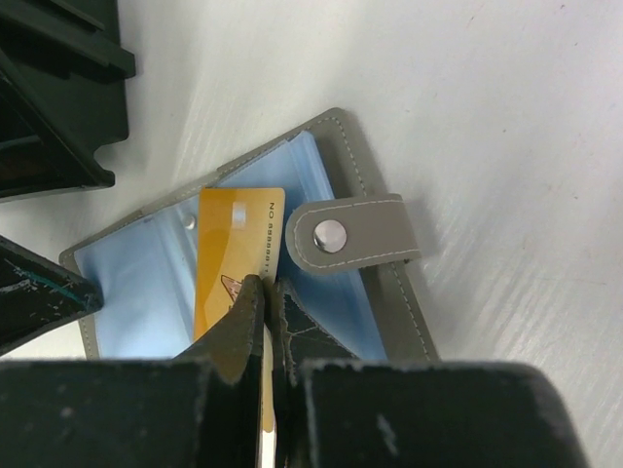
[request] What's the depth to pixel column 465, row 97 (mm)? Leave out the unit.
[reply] 150
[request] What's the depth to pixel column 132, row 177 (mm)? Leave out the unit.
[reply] 192
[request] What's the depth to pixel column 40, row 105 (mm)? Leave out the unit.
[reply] 136
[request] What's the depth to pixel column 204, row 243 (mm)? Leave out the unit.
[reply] 167
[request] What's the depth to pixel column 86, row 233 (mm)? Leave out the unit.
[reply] 202
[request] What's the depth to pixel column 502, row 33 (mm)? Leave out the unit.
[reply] 146
